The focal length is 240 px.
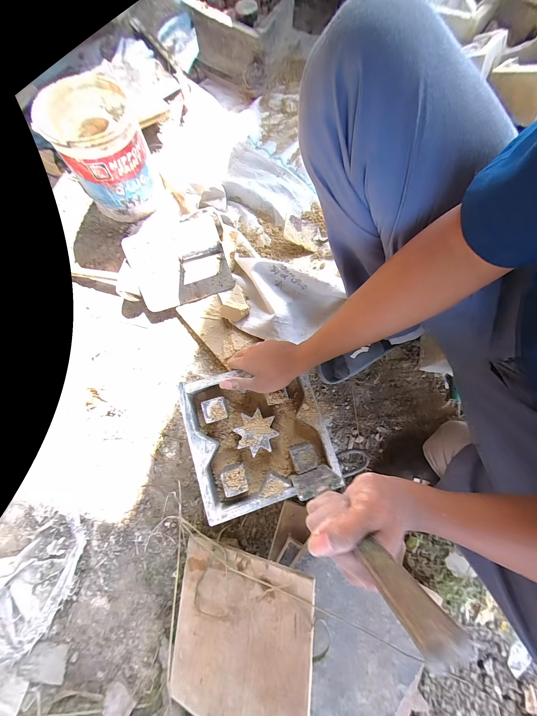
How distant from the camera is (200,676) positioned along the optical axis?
1.357ft

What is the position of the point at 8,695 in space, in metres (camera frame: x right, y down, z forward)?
(-0.463, 0.600, 0.435)

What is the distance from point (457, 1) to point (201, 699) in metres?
1.777

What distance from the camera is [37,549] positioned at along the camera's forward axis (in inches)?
18.78

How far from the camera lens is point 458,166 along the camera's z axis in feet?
0.780

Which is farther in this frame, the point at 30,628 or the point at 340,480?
the point at 30,628

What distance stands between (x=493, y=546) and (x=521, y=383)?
8.61 inches

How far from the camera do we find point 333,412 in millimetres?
563

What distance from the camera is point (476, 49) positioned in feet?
2.212

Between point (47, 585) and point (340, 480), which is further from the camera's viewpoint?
point (47, 585)

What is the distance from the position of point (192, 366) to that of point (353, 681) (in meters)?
0.622

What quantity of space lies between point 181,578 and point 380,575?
50.8 cm

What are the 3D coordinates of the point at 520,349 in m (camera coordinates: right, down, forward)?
(0.297, -0.010, 0.288)

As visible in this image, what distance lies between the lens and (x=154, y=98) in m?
0.688

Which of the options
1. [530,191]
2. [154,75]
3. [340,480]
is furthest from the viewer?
[154,75]

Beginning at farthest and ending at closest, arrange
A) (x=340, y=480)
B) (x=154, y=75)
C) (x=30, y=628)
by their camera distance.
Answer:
(x=154, y=75)
(x=30, y=628)
(x=340, y=480)

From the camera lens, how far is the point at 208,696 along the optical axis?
1.311 feet

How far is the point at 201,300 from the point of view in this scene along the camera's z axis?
576 millimetres

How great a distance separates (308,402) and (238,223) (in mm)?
503

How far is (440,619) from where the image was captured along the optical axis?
116 mm

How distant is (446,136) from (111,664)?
36.09 inches

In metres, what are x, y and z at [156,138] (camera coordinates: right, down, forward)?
(-0.320, -0.625, 0.696)

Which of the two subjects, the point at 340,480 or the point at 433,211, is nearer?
the point at 433,211
